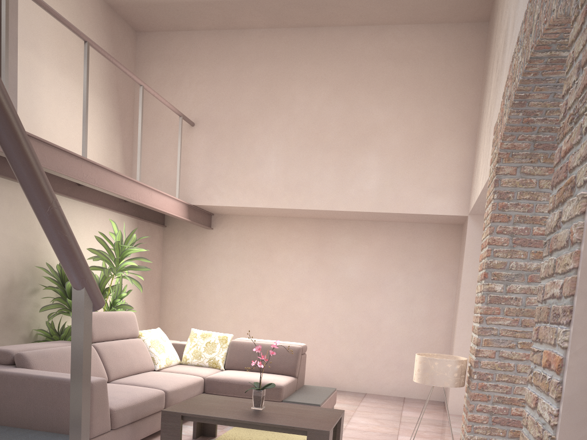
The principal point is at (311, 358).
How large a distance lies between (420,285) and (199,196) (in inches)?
117

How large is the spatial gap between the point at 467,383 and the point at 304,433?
4.56ft

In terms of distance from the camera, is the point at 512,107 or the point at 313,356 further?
the point at 313,356

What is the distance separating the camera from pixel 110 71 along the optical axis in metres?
5.92

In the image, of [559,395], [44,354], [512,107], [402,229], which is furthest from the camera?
[402,229]

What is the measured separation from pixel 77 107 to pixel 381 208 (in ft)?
11.2

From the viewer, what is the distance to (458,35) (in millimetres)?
5615

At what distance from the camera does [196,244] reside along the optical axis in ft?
23.5

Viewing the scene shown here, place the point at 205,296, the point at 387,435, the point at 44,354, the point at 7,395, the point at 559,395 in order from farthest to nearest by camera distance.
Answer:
the point at 205,296 > the point at 387,435 > the point at 44,354 > the point at 7,395 > the point at 559,395

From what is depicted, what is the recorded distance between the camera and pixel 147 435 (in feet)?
13.1

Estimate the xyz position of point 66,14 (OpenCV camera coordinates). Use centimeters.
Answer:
(-242, -341, 514)

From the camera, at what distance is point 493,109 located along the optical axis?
416 centimetres

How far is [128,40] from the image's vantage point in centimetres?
620

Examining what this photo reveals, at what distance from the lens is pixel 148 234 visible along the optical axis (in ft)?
22.5

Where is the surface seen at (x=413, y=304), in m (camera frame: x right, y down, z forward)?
(1.31, -0.70, 6.66)

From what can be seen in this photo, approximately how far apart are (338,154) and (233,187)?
132 centimetres

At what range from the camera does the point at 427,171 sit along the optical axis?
5.82 m

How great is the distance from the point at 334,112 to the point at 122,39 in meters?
2.63

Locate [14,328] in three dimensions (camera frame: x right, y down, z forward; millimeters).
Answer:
(-2709, -276, 4748)

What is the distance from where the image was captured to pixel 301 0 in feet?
17.7

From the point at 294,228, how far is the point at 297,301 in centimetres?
96

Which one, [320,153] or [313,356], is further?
[313,356]
